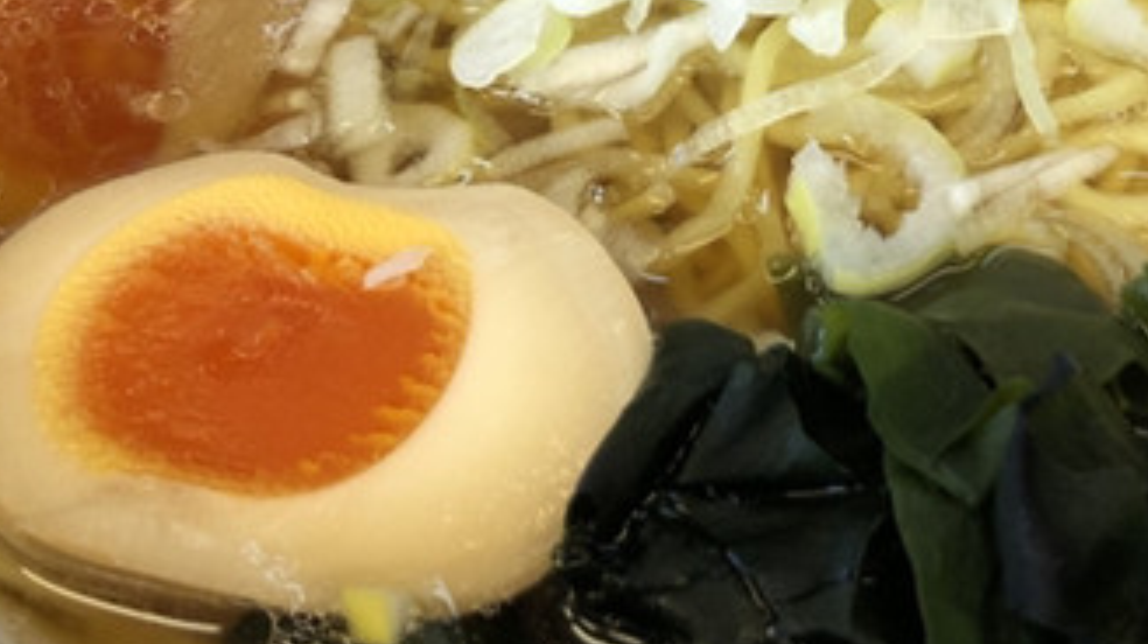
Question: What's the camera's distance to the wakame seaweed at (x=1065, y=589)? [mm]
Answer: 196 mm

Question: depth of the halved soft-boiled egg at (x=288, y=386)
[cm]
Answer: 21.6 cm

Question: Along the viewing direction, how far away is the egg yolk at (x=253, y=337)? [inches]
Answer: 8.6 in

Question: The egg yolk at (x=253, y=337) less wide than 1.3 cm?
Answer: no

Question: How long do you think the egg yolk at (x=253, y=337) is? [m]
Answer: 0.035 m

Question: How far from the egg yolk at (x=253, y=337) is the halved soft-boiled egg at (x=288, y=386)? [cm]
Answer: 0.6 cm

